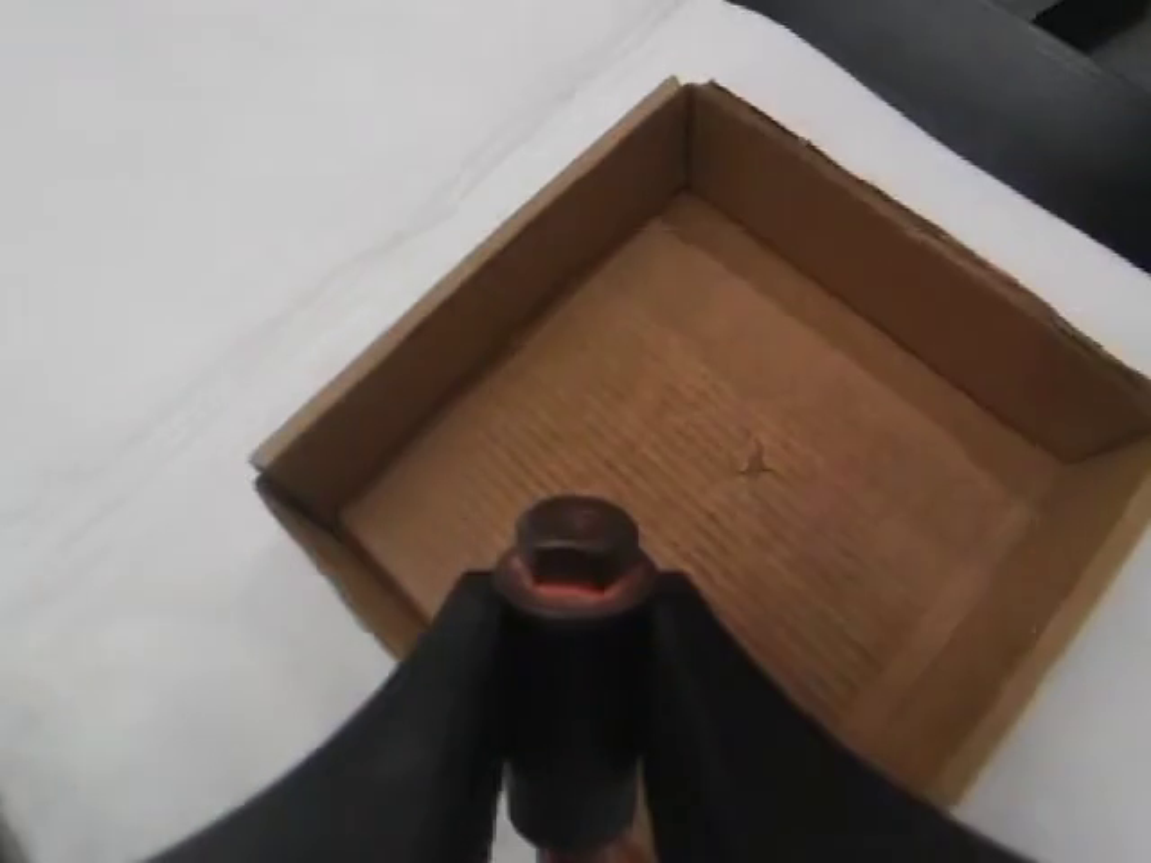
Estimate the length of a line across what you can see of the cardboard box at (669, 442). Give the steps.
Actual size ≈ 16.0 cm
Endpoints: (440, 283), (1030, 692)
Apparent size = √((1030 − 440)² + (692 − 283)²) = 718 px
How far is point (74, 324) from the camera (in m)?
0.268
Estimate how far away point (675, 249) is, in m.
0.272
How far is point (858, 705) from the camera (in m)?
0.218
